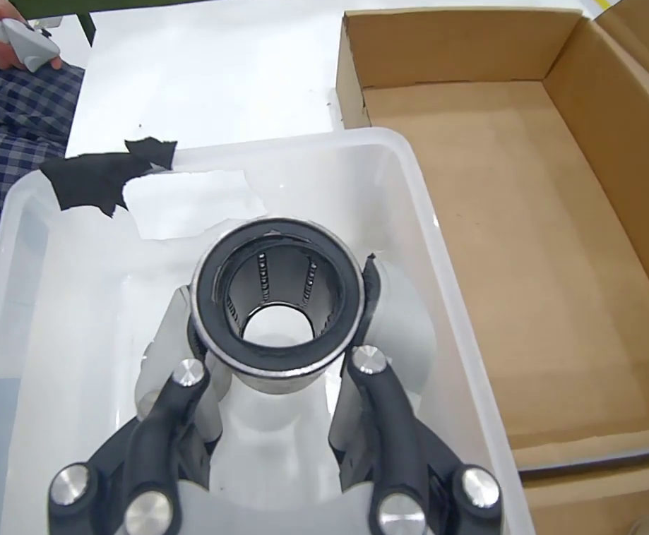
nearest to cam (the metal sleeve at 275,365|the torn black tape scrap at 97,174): the metal sleeve
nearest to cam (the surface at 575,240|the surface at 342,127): the surface at 575,240
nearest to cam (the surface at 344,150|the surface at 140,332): the surface at 344,150
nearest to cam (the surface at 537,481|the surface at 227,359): the surface at 227,359
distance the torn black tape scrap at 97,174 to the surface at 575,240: 0.322 metres
